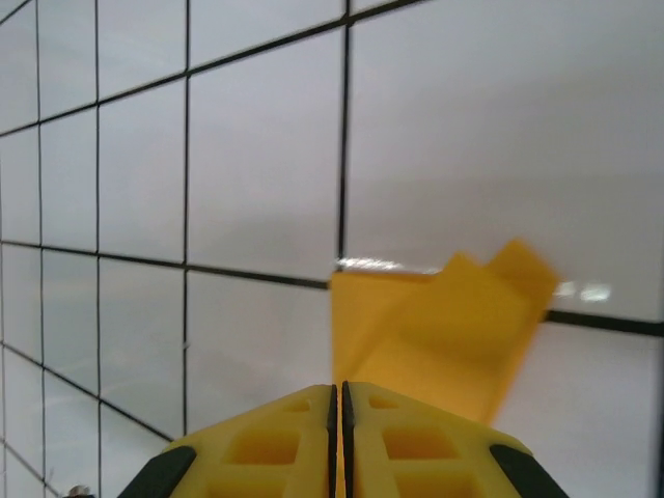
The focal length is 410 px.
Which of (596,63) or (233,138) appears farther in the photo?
(233,138)

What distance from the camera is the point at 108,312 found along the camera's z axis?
268 mm

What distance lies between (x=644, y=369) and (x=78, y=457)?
0.357m

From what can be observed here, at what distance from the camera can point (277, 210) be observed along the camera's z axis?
0.175 meters

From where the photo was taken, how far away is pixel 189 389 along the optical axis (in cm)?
21.7

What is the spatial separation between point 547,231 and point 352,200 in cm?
6.7

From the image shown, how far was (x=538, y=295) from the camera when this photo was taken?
0.116 metres

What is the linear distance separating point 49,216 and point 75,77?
110 mm

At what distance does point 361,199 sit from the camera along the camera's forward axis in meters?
0.150

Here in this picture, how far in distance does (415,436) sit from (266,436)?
26mm

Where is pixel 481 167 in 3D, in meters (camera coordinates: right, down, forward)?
(0.046, -0.026, 0.125)

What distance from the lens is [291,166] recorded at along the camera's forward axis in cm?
17.0

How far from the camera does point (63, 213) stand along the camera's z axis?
30.4cm

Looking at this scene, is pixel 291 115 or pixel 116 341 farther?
pixel 116 341

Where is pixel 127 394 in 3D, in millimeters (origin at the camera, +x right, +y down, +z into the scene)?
(-130, 90, 258)

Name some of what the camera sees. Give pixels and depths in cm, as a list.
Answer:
- paper (446, 332): 12.8 cm

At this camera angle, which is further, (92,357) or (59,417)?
(59,417)

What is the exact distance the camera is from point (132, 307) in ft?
0.819
